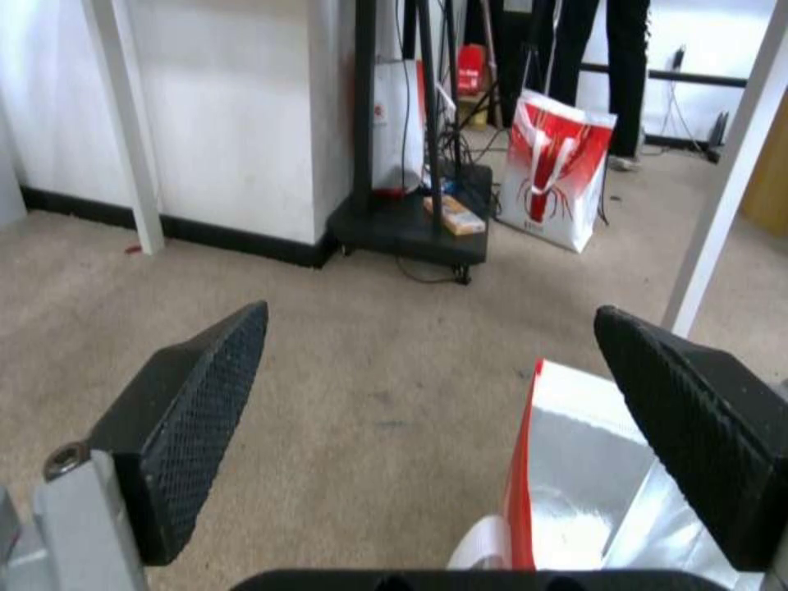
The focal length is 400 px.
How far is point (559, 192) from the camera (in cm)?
117.3
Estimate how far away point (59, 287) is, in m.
0.883
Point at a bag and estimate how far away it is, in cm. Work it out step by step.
Position in the image: (554, 177)
Opposite edges: (506, 160), (603, 182)
Apparent span = √((603 - 506)² + (182 - 160)²) = 99 px
Real span ≈ 28.7 cm
Distance from the camera = focal length · real span / apparent span = 400 · 28.7 / 99 = 116.0 cm
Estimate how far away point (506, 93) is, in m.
2.571
